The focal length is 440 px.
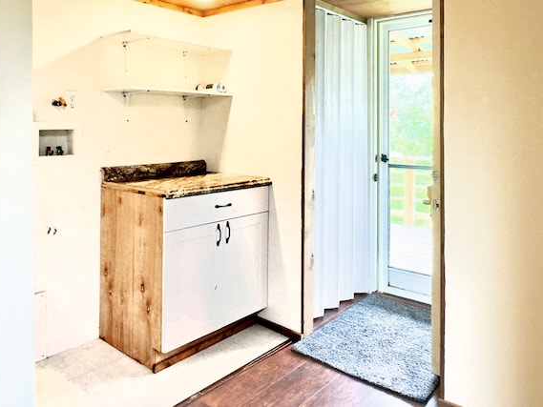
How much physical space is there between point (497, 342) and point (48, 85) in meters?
2.56

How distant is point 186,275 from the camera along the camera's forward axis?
2419mm

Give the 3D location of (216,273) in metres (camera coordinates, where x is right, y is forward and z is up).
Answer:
(-0.32, 2.57, -0.41)

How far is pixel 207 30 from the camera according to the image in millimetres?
3141

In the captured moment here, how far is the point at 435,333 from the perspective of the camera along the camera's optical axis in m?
2.24

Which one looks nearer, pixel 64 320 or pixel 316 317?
pixel 64 320

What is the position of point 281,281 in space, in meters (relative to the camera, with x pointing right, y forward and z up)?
(0.07, 2.84, -0.50)

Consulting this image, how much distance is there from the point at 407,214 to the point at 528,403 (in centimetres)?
188

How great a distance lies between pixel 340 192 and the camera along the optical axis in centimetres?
319

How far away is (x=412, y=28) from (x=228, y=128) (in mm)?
1570

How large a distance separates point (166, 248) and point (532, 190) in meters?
1.70

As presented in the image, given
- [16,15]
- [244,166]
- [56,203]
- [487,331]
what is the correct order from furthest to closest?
[244,166] → [56,203] → [487,331] → [16,15]

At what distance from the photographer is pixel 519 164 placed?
175 cm

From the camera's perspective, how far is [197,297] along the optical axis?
2487 millimetres

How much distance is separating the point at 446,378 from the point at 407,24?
2.48 metres

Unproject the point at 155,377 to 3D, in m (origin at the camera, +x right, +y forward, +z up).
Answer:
(-0.62, 2.34, -0.92)

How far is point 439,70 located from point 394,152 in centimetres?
148

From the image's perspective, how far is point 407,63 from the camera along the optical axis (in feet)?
10.9

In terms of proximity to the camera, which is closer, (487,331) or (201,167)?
(487,331)

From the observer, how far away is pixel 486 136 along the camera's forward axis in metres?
1.83

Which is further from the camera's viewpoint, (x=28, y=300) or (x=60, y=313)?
(x=60, y=313)

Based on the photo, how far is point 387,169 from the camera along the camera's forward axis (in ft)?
11.4

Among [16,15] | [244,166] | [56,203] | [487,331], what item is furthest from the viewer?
[244,166]
